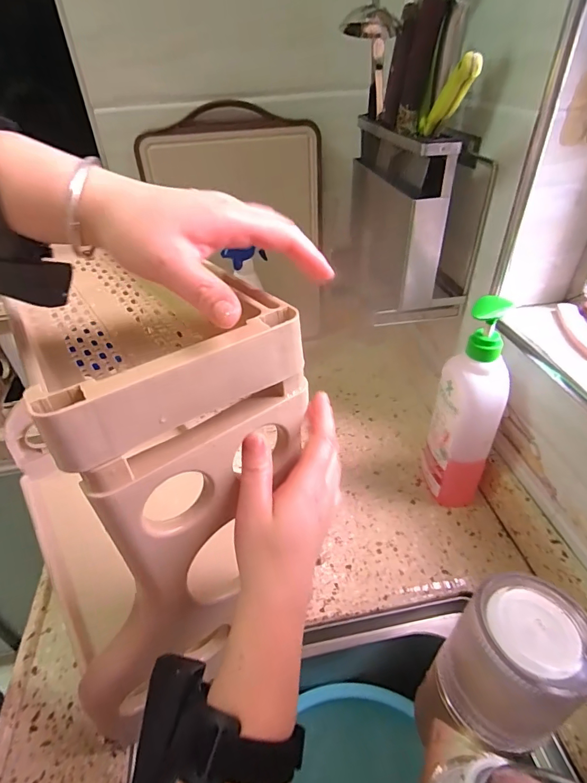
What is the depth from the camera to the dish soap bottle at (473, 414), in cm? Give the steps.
Edges: (495, 295), (447, 506)
Actual size parallel to the image plane ≈ 26.9 cm
Size in the image = √((495 − 447)² + (506 − 295)²) = 216 px
Focal length ≈ 420 px
Distance from the camera = focal length × actual size ÷ size in the image = 420 × 26.9 ÷ 216 = 52.3 cm
